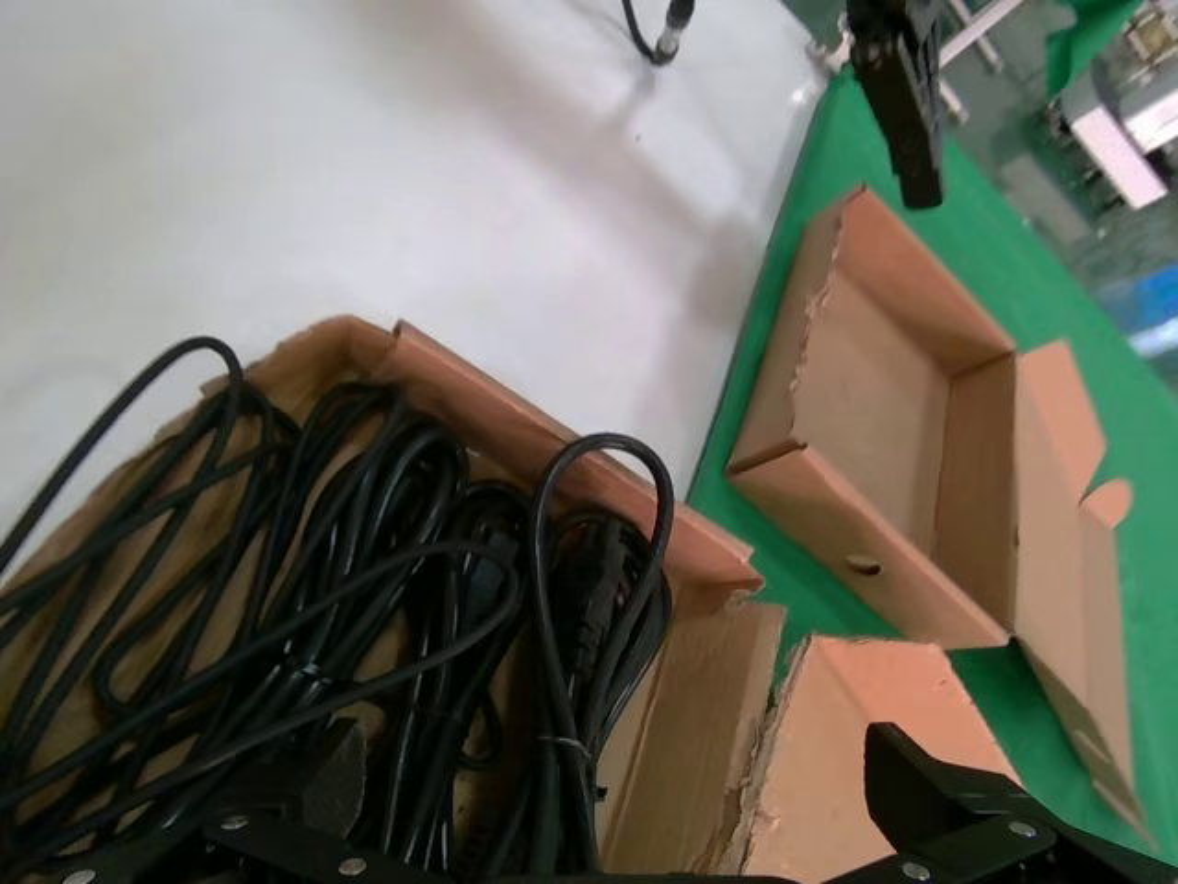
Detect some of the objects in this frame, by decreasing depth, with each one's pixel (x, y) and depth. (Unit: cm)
cardboard box: [893, 428]; 49.3 cm
cardboard box: [812, 822]; 29.5 cm
cardboard box: [676, 772]; 28.6 cm
black power cable: [256, 577]; 23.7 cm

